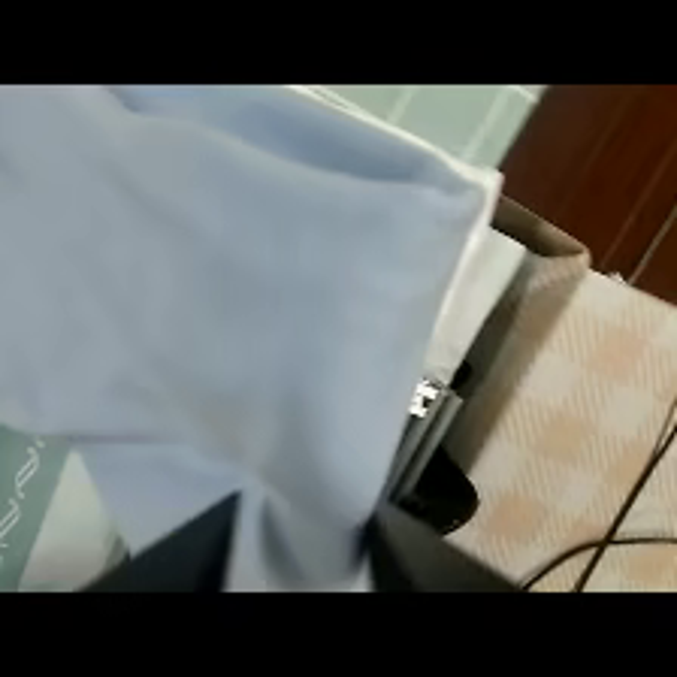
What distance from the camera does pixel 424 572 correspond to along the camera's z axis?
14.0 cm

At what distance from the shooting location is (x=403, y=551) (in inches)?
6.09

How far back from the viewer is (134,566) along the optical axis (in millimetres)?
141

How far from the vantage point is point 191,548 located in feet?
0.496

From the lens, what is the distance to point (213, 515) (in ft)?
0.571

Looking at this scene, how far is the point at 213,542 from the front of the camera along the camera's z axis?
0.525 ft
